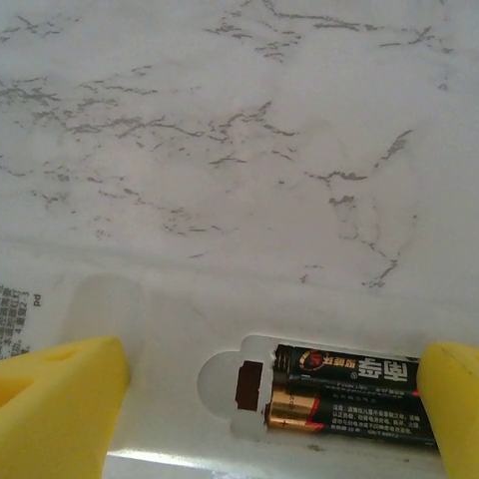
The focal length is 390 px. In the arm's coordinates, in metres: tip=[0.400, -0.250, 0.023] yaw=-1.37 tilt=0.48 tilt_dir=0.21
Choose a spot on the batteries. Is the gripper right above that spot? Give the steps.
Batteries: pixel (352, 394)
Going straight down, the gripper lands at: (276, 359)
Error right in the picture ≈ 0.018 m
Error up in the picture ≈ -0.008 m
Picture right, in the arm's axes = (cos(yaw), sin(yaw)) = (cos(-1.37), sin(-1.37)) = (0.199, -0.980)
Picture up, in the arm's axes = (-sin(yaw), cos(yaw)) = (0.980, 0.199)
Move = error right × picture right + error up × picture up = 0.018 × (0.199, -0.980) + (-0.008) × (0.980, 0.199) = (-0.004, -0.019) m
Target = tip + move = (0.400, -0.250) + (-0.004, -0.019) = (0.396, -0.269) m
Length of the move = √((-0.004)² + (-0.019)²) = 0.019 m
Lined up (within 0.02 m)? 0.019 < 0.02, so yes
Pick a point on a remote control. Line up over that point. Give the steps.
Remote control: pixel (170, 328)
Going straight down, the gripper lands at: (276, 359)
Error right in the picture ≈ -0.027 m
Error up in the picture ≈ 0.007 m
Picture right, in the arm's axes = (cos(yaw), sin(yaw)) = (cos(-1.37), sin(-1.37)) = (0.199, -0.980)
Picture up, in the arm's axes = (-sin(yaw), cos(yaw)) = (0.980, 0.199)
Move = error right × picture right + error up × picture up = -0.027 × (0.199, -0.980) + 0.007 × (0.980, 0.199) = (0.001, 0.028) m
Target = tip + move = (0.400, -0.250) + (0.001, 0.028) = (0.401, -0.222) m
Length of the move = √(0.001² + 0.028²) = 0.028 m
Lined up before moving (within 0.02 m)? 0.028 ≥ 0.02, so no
